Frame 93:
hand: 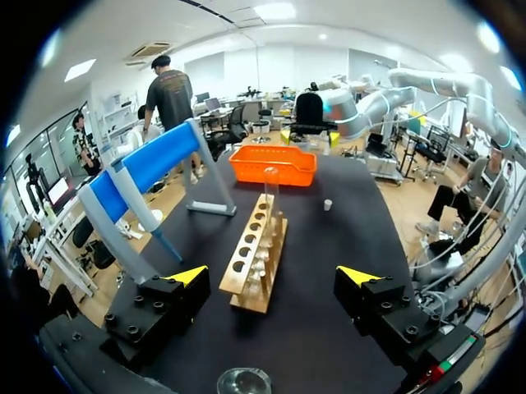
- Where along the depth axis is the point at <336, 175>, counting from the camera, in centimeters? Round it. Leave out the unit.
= 64
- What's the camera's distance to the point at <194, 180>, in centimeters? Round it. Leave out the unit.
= 218
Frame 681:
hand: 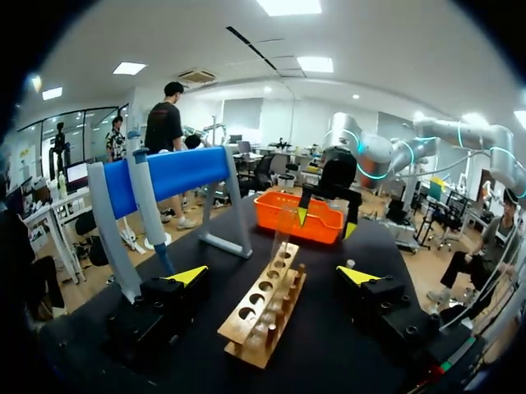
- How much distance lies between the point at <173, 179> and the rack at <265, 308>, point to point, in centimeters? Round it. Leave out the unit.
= 23
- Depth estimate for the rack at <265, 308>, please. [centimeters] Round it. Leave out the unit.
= 21
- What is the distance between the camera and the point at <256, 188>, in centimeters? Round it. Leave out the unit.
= 250
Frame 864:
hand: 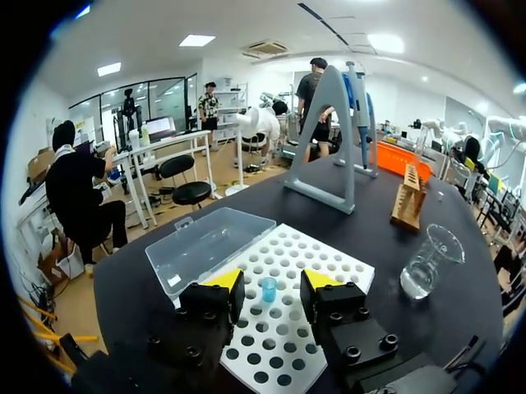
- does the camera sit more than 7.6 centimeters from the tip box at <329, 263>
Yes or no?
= yes
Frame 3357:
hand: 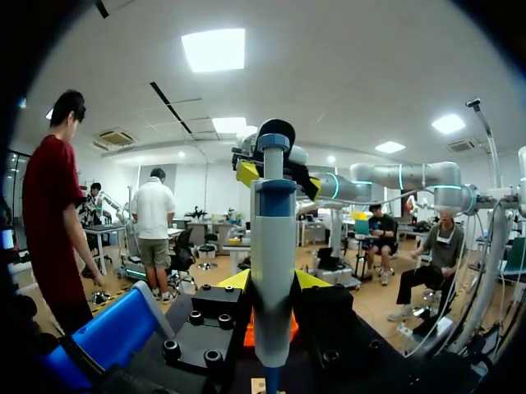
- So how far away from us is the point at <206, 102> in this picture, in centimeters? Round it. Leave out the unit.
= 210
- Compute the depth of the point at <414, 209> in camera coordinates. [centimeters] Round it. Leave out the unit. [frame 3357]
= 277
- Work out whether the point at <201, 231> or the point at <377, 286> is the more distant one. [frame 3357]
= point at <201, 231>
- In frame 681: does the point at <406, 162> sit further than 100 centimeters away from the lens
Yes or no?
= no
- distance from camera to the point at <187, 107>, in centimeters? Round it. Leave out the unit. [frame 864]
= 448
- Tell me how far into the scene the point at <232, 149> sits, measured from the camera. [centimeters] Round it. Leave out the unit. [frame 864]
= 374
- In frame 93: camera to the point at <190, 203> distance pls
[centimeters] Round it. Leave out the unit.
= 50
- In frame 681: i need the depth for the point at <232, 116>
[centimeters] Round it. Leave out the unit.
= 561
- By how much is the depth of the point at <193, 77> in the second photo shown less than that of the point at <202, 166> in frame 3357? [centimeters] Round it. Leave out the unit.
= 219
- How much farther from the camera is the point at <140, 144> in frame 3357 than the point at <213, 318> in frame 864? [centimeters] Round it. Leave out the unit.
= 315
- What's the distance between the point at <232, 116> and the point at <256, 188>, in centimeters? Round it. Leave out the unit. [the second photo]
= 444
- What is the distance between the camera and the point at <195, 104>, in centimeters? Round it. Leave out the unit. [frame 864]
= 430
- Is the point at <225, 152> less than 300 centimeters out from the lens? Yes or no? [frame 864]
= no
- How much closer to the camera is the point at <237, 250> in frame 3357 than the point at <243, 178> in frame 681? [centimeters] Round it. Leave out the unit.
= 98
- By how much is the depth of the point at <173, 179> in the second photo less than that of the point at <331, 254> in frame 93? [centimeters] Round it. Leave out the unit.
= 14
